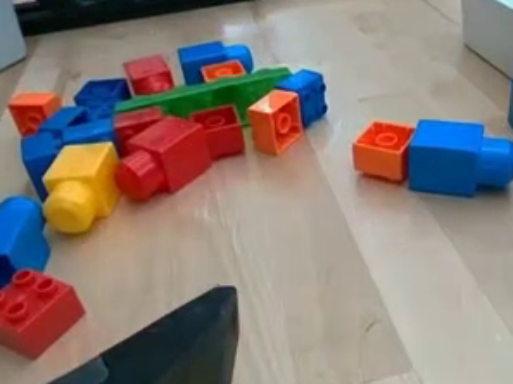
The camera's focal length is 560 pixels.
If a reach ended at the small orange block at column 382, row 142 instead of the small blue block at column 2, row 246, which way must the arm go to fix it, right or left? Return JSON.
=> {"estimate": "left"}
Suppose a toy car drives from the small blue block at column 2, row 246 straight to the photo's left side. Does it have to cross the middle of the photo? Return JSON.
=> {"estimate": "no"}
